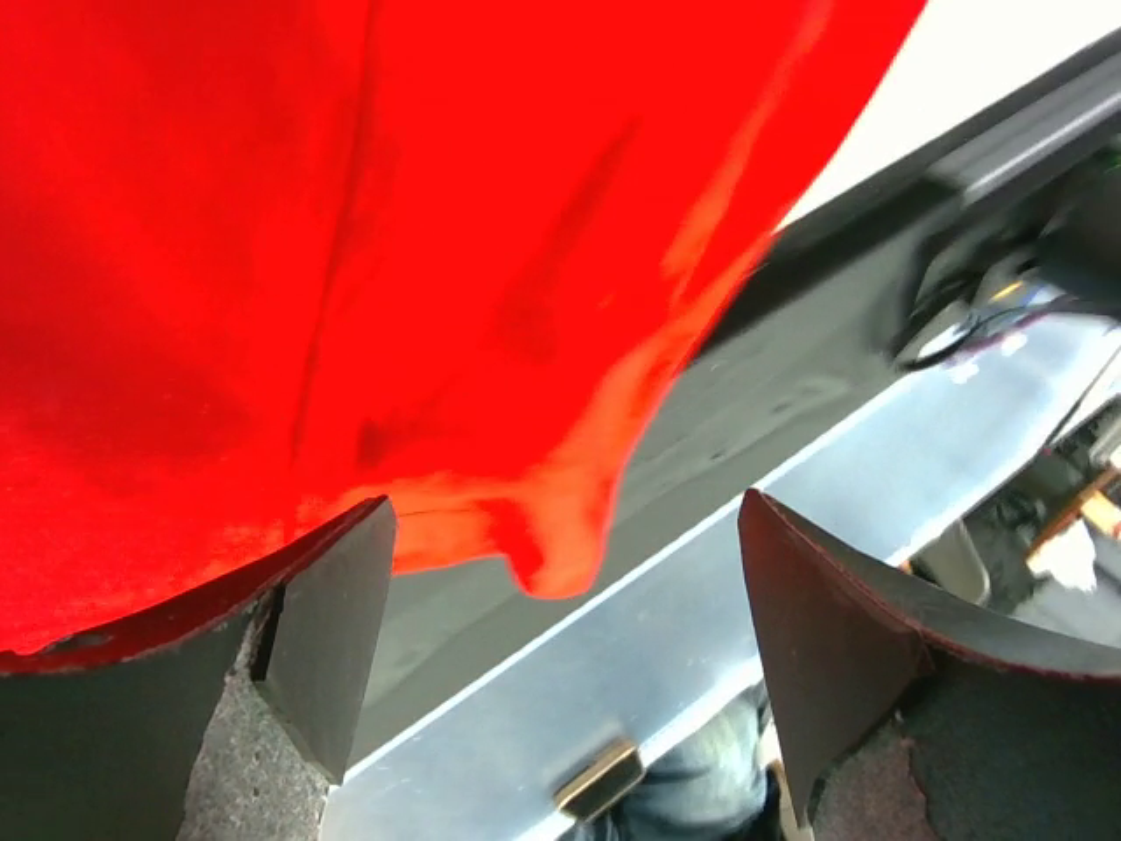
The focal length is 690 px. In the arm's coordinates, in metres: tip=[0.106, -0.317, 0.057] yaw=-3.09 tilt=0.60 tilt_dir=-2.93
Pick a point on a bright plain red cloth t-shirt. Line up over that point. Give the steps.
Bright plain red cloth t-shirt: at (340, 253)
Where the gripper would land: (482, 414)
Error right in the picture ≈ -0.021 m
Error up in the picture ≈ 0.051 m
Picture right, in the arm's axes = (cos(yaw), sin(yaw)) = (cos(-3.09), sin(-3.09)) = (-0.999, -0.052)
Picture up, in the arm's axes = (-sin(yaw), cos(yaw)) = (0.052, -0.999)
Move = error right × picture right + error up × picture up = -0.021 × (-0.999, -0.052) + 0.051 × (0.052, -0.999) = (0.024, -0.050) m
Target = tip + move = (0.106, -0.317) + (0.024, -0.050) = (0.130, -0.367) m
Length of the move = √(0.024² + (-0.050)²) = 0.055 m
Lined up to begin with (within 0.02 m)? 0.055 ≥ 0.02, so no
